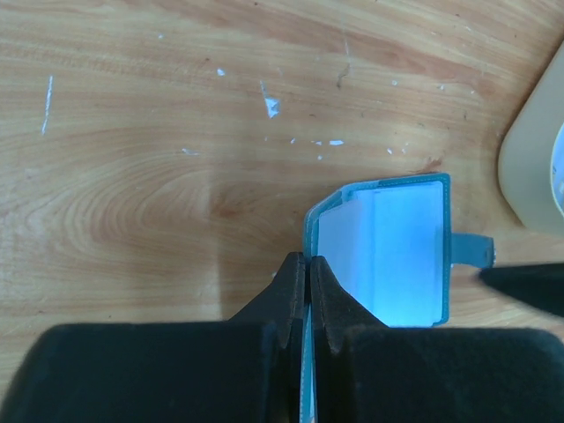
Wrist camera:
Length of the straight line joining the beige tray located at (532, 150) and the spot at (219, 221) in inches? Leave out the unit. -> 8.0
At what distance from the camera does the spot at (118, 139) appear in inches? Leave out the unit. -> 6.4
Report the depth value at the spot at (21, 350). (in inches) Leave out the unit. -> 6.2
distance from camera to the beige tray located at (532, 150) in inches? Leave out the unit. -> 9.2
